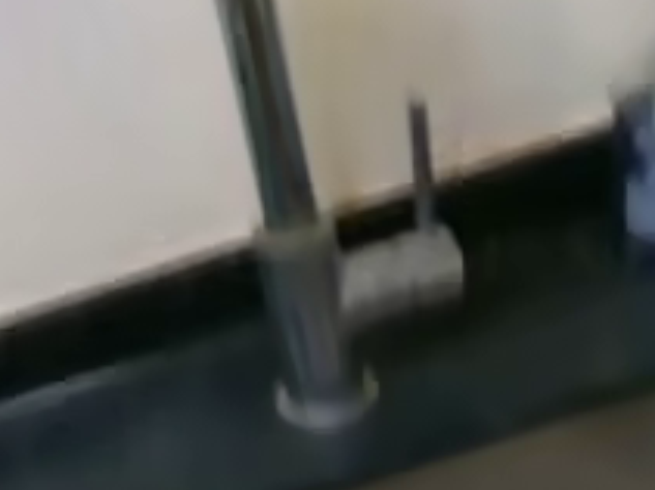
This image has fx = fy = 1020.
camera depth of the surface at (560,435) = 44 centimeters.
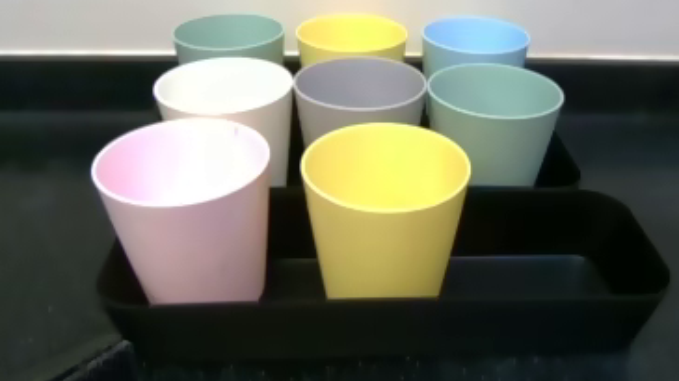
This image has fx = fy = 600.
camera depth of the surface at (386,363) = 30 centimeters.
